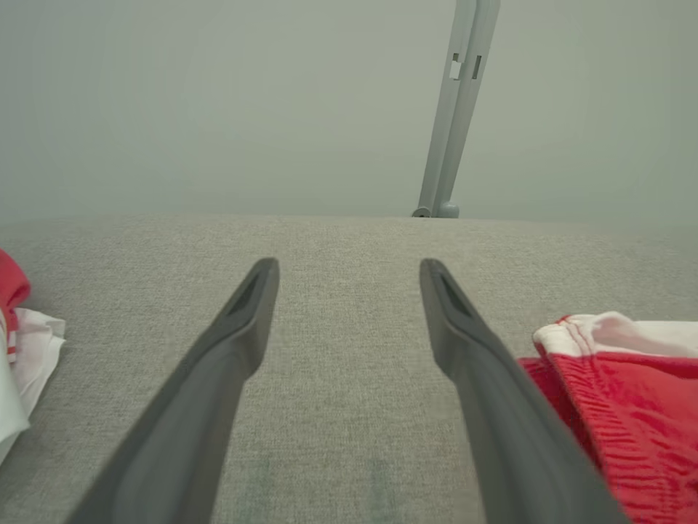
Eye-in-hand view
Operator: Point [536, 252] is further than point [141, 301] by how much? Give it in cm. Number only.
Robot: 9.4
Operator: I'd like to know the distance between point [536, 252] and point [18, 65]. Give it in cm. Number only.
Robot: 73.1
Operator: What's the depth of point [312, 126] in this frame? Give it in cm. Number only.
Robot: 57.5
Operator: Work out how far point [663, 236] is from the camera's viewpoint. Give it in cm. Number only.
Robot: 37.7
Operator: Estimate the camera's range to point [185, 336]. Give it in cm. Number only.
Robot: 20.3
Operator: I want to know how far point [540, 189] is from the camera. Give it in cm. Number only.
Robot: 69.8
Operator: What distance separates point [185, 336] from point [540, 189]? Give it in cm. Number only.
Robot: 70.8
